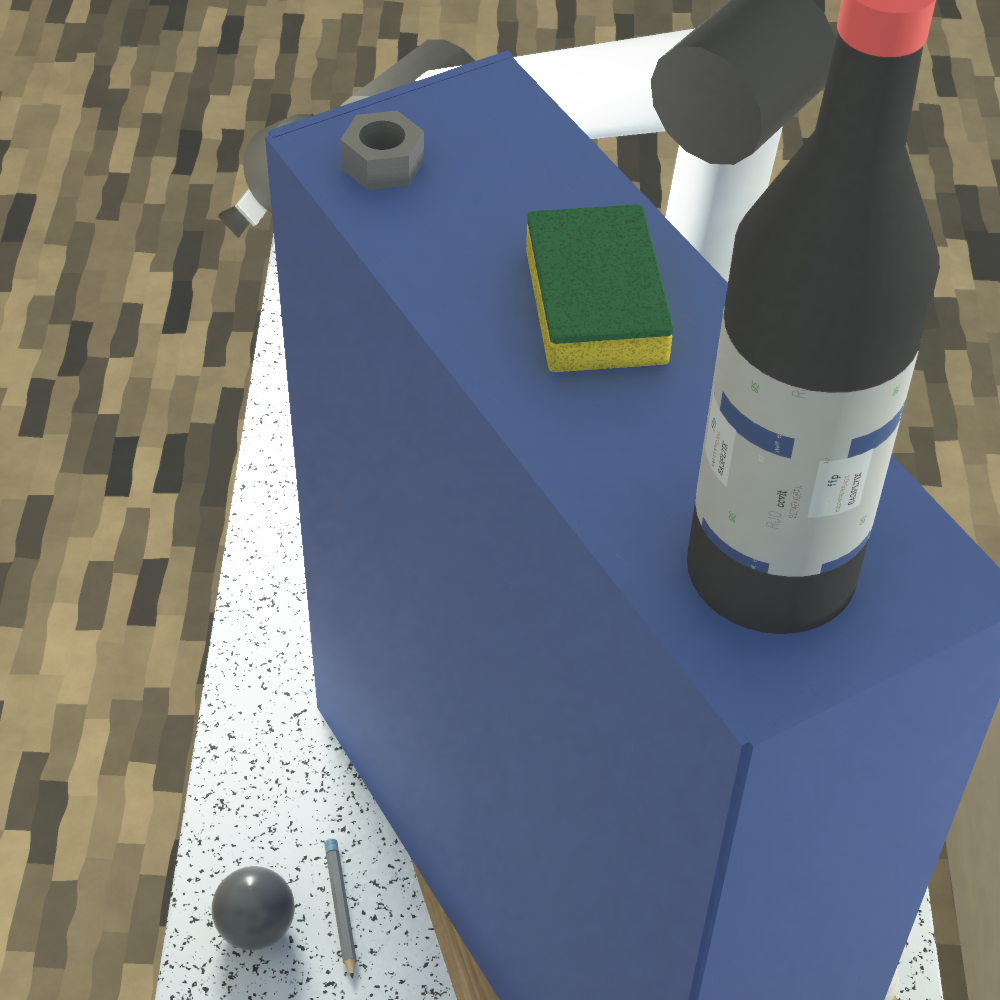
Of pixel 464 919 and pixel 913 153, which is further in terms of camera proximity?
pixel 913 153

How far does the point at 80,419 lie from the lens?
9.492ft

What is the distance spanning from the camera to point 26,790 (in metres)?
2.466

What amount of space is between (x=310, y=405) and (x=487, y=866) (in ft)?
1.014

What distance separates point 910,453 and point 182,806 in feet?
3.959

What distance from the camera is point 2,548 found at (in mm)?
2726

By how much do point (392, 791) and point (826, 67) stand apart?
0.577 metres

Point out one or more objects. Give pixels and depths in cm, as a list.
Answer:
- sponge (598, 288): 92.5 cm
- pencil (340, 905): 133.2 cm

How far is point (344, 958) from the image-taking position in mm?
1308

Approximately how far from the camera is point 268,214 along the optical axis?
320.8 cm

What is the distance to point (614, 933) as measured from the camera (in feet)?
3.364

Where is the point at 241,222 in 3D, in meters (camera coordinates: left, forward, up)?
(0.225, 1.658, 0.241)

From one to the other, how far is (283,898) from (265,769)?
142 mm

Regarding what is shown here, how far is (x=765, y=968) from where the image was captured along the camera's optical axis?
3.215 feet

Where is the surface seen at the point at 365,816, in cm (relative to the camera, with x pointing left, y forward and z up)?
(9.8, 139.0, -23.0)

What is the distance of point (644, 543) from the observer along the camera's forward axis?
2.807 ft

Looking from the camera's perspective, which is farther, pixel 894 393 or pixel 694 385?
pixel 694 385

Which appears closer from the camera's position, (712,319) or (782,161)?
(712,319)
